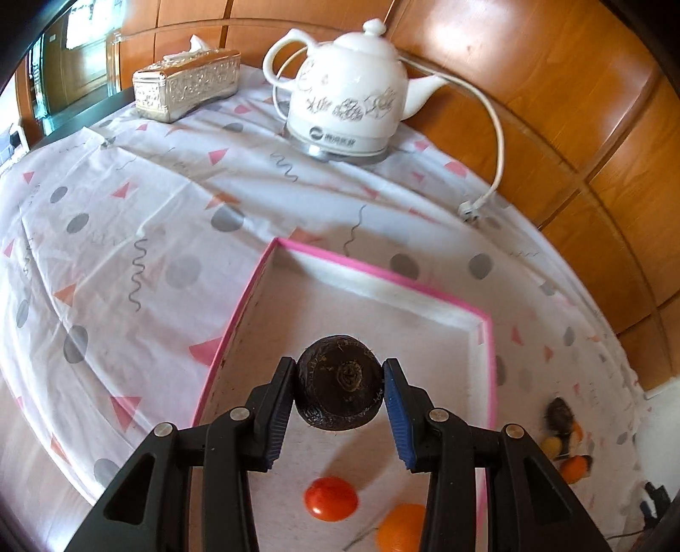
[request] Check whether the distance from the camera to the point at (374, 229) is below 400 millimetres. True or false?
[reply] true
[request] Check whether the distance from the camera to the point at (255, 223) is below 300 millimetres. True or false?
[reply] true
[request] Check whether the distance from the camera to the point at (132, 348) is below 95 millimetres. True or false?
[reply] false
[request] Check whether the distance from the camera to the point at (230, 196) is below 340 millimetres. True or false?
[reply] true
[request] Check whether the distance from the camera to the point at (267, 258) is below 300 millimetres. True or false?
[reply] true
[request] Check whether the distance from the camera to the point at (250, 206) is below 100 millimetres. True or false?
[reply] false
